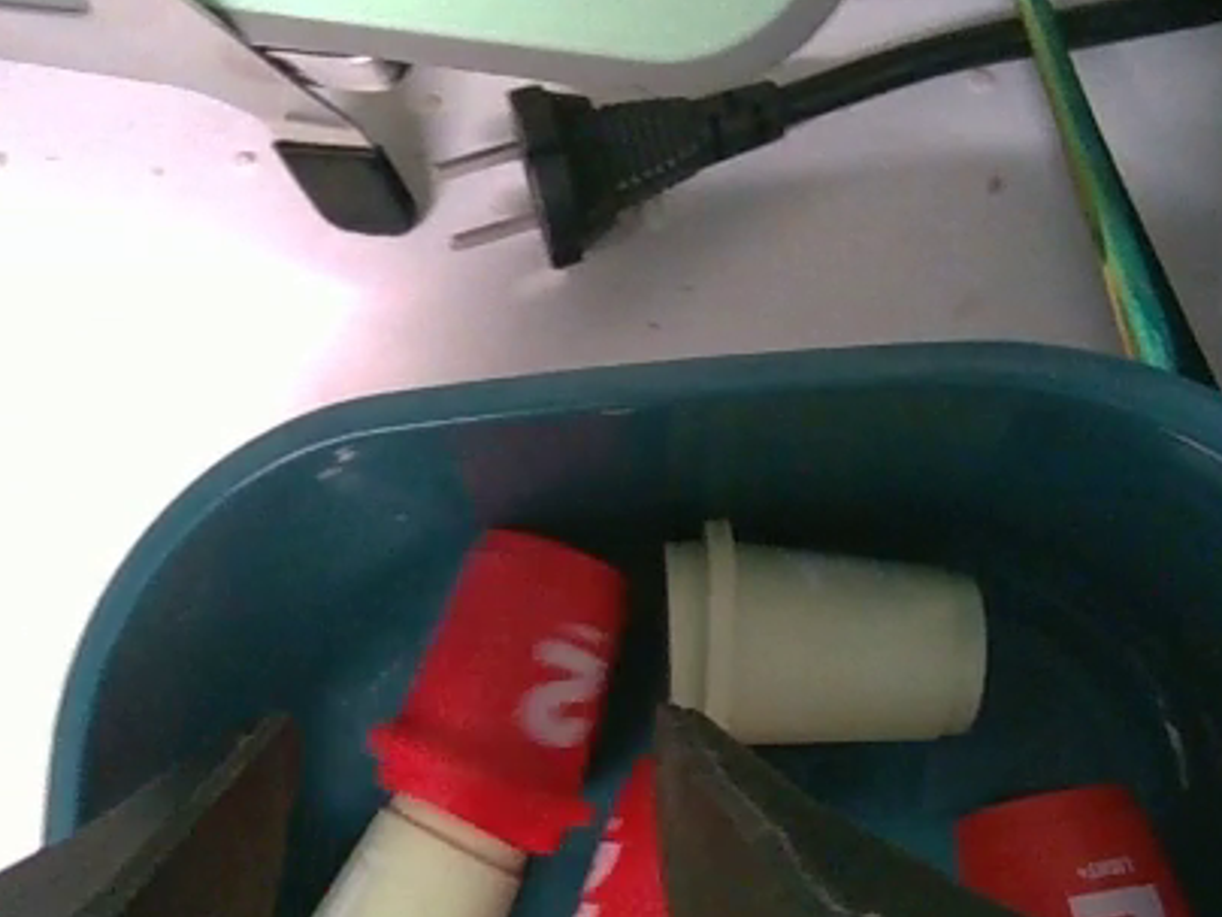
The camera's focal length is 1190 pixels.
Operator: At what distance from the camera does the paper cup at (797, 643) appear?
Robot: 16.2 cm
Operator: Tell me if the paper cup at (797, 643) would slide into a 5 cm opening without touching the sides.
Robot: yes
